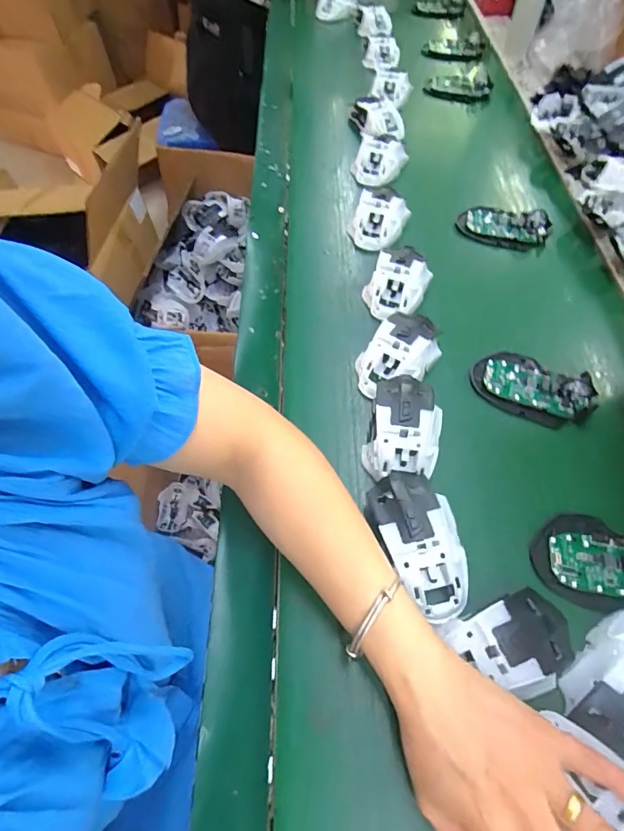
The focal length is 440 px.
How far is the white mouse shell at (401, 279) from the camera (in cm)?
52.0
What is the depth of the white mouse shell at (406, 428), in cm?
41.4
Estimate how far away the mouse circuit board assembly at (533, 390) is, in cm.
44.5
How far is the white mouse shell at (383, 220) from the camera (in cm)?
58.6
